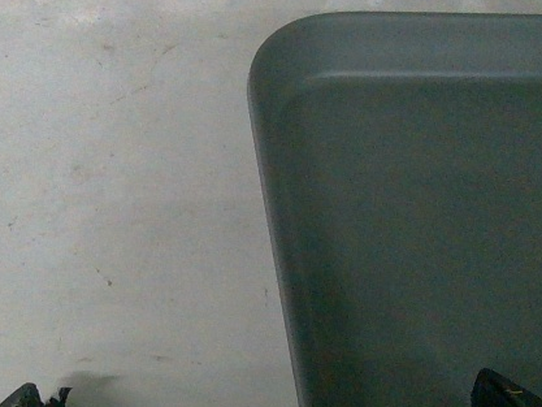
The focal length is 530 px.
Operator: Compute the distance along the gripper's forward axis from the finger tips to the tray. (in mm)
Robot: approx. 73mm
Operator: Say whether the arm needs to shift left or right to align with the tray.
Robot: right
